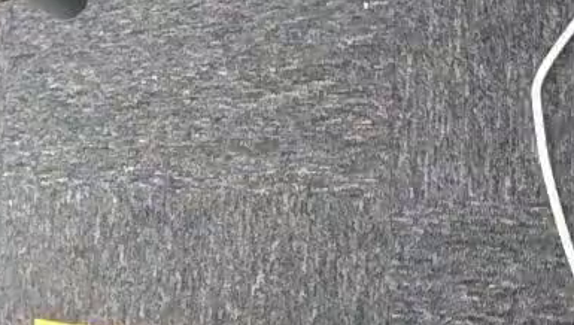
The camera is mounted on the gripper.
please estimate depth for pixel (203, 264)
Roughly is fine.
About 66 centimeters
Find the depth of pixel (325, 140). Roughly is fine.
About 64 centimeters
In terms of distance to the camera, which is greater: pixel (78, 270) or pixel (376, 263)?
Pixel (78, 270)
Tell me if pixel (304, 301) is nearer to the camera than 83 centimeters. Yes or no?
Yes
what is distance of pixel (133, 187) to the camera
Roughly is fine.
About 70 centimeters
